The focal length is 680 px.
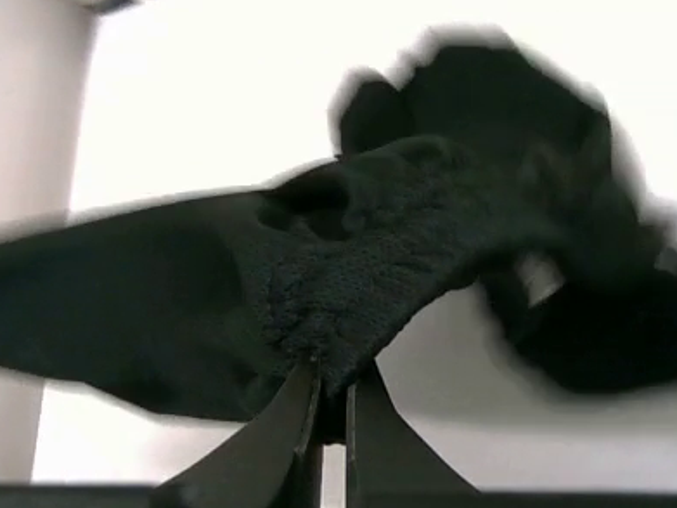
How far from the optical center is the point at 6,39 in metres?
0.87

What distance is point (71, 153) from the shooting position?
94.6cm

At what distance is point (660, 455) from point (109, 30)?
0.85m

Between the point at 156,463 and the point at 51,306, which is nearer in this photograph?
the point at 51,306

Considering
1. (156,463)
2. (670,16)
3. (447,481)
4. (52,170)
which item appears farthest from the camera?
(52,170)

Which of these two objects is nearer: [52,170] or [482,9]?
[482,9]

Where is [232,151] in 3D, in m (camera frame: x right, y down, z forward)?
(-0.114, -0.110, 0.747)

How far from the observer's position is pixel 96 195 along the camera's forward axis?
878 mm

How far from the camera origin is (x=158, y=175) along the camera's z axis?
81.2 cm

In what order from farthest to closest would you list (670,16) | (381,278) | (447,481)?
(670,16)
(381,278)
(447,481)

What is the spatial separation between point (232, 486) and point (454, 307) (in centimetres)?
48.5

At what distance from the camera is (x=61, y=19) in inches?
36.77

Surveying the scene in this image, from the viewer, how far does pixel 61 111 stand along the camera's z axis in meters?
0.94

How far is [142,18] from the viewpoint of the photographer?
0.90 metres

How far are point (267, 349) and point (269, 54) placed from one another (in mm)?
638

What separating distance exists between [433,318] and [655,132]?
21.9 centimetres

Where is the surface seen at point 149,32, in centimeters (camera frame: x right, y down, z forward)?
(-24.0, -28.2, 88.7)

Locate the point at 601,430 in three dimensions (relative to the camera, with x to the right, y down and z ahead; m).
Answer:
(0.185, 0.124, 0.461)

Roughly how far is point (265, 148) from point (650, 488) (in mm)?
480

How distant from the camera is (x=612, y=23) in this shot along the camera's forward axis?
52.6 centimetres

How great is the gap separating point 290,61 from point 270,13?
0.07 m

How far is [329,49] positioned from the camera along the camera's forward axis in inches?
27.39
